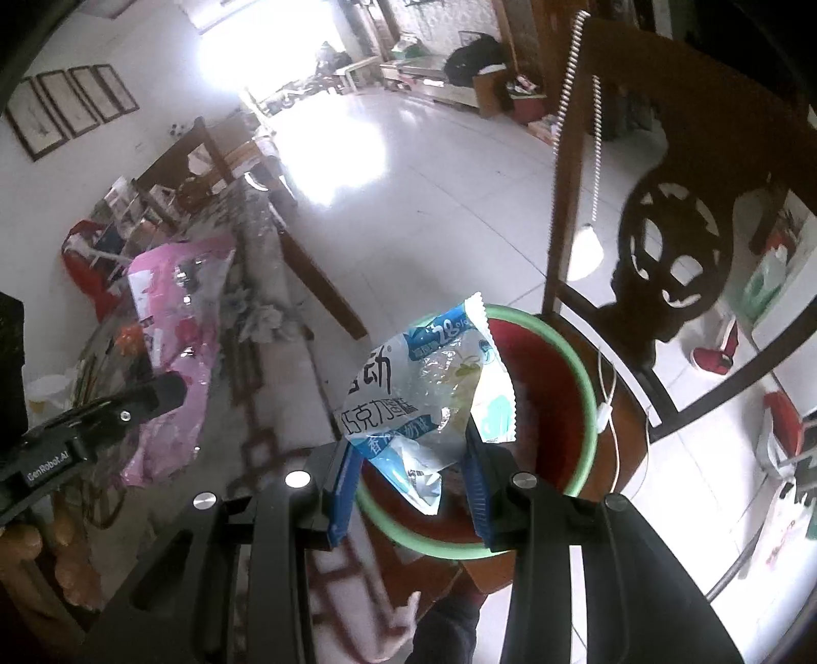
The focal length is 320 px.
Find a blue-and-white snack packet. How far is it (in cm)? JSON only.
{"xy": [418, 388], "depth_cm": 10.0}
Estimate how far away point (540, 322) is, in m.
0.293
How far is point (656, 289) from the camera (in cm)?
31.2
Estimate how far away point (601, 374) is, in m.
0.492
